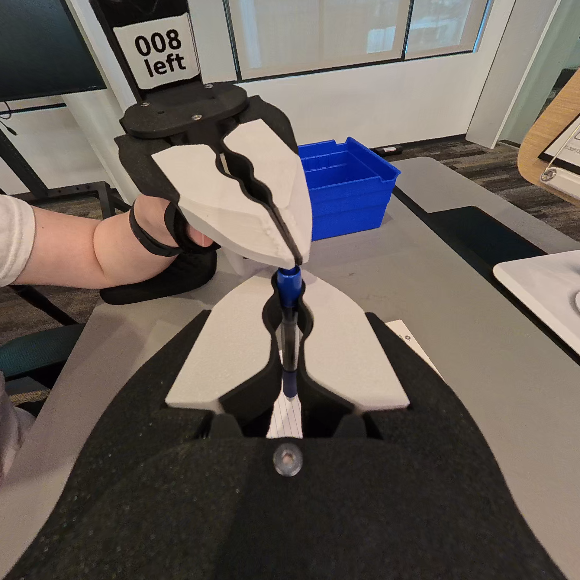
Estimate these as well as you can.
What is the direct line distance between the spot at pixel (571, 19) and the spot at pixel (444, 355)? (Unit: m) 3.60
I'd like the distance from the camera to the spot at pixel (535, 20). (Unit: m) 2.00
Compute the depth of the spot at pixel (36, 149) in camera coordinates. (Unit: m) 2.25
